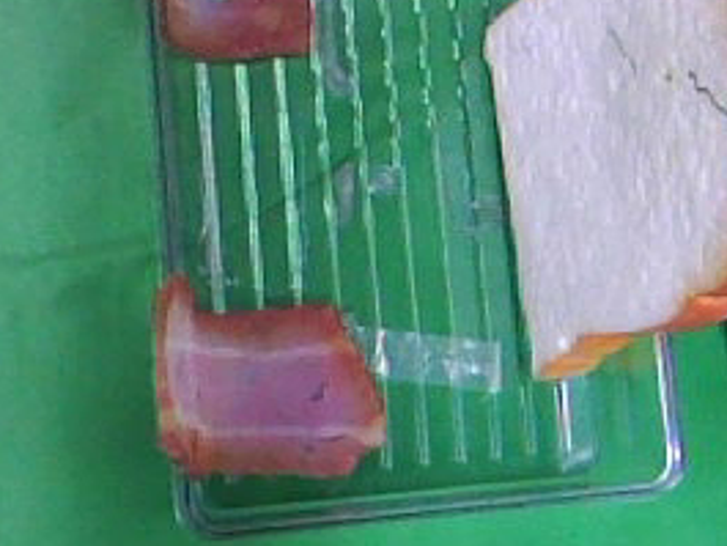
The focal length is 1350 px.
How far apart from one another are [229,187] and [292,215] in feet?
0.062

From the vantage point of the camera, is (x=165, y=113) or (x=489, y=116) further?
(x=489, y=116)

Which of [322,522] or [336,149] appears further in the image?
[336,149]

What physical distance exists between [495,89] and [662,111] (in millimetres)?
97

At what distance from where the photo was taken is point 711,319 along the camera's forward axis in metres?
0.316

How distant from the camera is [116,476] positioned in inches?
14.76

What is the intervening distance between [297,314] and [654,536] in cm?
12.7

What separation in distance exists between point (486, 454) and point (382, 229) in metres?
0.073

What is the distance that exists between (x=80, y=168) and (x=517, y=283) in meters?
0.128

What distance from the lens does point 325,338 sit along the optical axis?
38.7 centimetres

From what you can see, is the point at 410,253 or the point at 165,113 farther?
the point at 410,253

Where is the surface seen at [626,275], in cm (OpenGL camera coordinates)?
(6.6, 0.0, -33.8)

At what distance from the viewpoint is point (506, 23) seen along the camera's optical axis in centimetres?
39.8

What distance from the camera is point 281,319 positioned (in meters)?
0.386

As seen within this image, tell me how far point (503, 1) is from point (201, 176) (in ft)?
0.358

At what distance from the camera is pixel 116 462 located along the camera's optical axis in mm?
376

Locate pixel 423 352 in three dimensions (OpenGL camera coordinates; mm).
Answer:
(17, -23, -395)

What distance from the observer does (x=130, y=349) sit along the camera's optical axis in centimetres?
38.2

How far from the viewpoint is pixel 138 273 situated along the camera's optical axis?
386 millimetres

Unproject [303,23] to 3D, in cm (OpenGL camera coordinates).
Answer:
(-1.7, 7.2, -40.6)

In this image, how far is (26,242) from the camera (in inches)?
15.05
